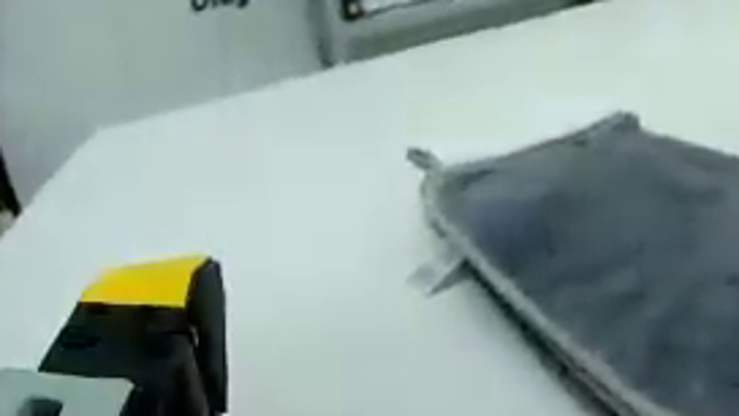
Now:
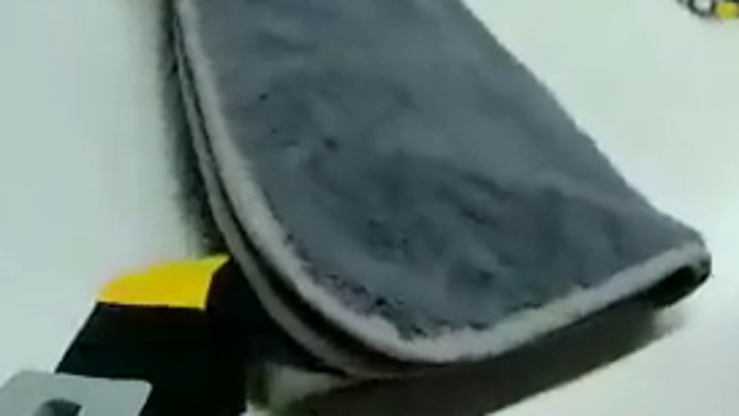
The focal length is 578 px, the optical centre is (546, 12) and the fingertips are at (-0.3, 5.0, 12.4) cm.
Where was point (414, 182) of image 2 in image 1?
out of view
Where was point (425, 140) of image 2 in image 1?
out of view
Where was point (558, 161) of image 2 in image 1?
out of view
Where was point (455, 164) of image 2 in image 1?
out of view
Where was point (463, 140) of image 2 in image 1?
out of view
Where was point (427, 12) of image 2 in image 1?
[707, 186]
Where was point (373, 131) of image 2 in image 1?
[736, 324]
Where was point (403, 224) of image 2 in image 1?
out of view
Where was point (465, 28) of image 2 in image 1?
out of view
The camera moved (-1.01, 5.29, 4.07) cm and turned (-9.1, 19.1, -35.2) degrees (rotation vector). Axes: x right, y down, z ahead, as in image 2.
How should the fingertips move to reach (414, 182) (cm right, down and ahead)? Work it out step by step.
Same point in image 1: out of view, so can't triangulate
Estimated depth ≈ 15.9 cm
Right of the camera ≈ -3.8 cm
Down from the camera ≈ 4.9 cm
From the fingertips = (right, down, depth) - fingertips = (-3.8, 4.9, 15.9) - (-0.3, 5.0, 12.4) = (-3.5, -0.1, 3.5) cm
Between the fingers? no
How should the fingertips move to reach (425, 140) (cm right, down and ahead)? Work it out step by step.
Same point in image 1: out of view, so can't triangulate
Estimated depth ≈ 18.2 cm
Right of the camera ≈ -4.0 cm
Down from the camera ≈ 4.1 cm
From the fingertips = (right, down, depth) - fingertips = (-4.0, 4.1, 18.2) - (-0.3, 5.0, 12.4) = (-3.7, -0.9, 5.8) cm
Between the fingers? no
